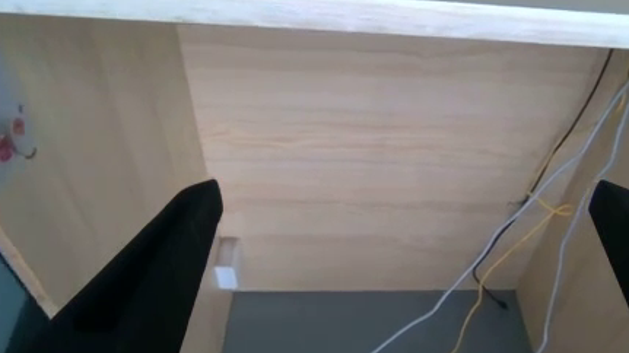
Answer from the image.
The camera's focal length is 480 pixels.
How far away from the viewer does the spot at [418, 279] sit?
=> Depth: 115.3 centimetres.
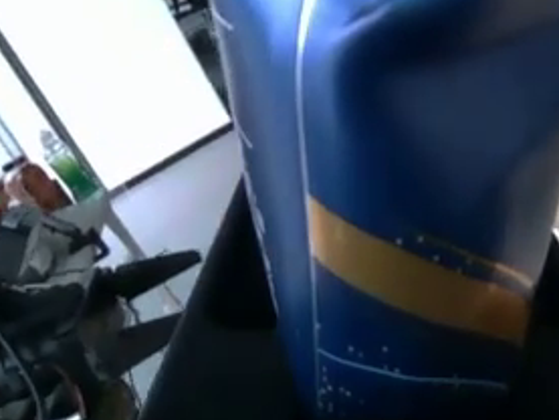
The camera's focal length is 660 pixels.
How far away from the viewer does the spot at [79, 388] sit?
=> Depth: 44.6 centimetres.
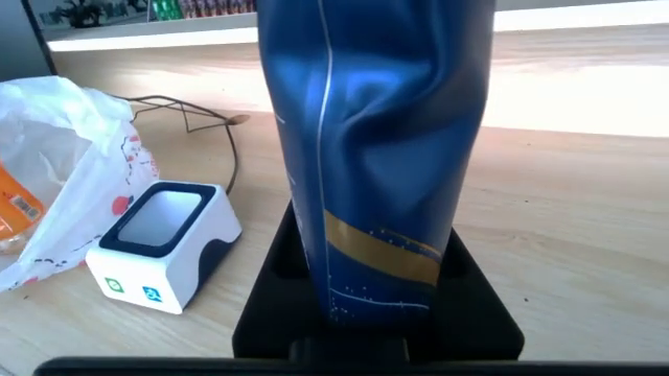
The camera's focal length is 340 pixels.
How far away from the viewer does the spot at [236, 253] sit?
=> Depth: 36.2 centimetres.
